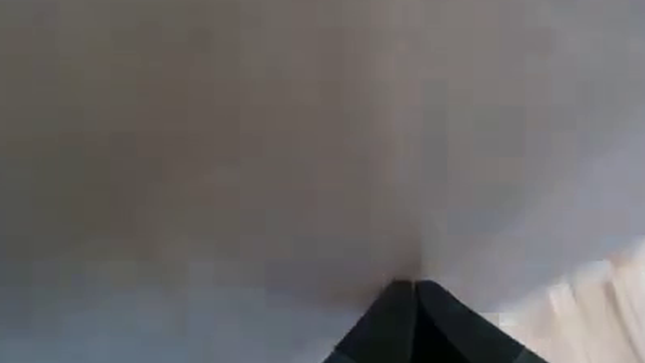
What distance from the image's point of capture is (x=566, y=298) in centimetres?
32.9

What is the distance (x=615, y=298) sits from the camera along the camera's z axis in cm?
33.7

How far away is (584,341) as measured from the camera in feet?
1.057

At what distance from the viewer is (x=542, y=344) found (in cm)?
31.4

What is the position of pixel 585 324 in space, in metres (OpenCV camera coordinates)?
(0.175, 0.095, 0.326)

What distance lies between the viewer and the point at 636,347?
329 mm

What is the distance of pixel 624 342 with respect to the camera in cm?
32.8

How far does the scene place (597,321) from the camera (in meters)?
0.329

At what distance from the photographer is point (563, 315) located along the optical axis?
0.325m

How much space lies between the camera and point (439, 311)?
0.084 m
